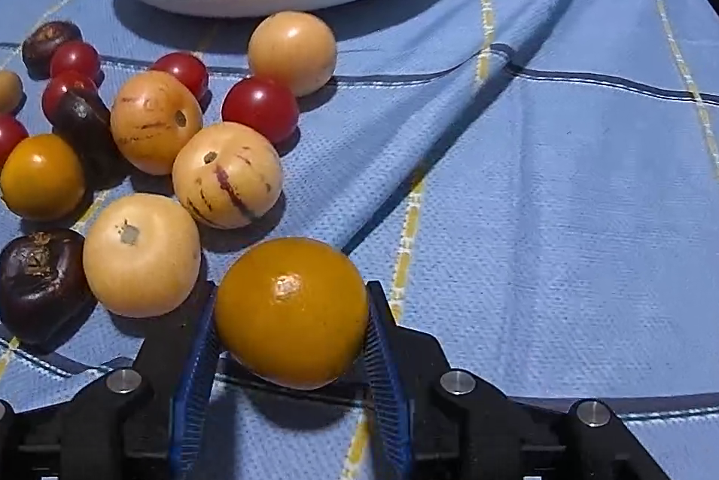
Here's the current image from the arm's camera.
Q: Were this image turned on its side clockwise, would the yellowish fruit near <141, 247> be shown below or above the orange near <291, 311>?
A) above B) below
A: A) above
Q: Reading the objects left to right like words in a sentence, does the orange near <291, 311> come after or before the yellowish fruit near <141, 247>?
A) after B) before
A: A) after
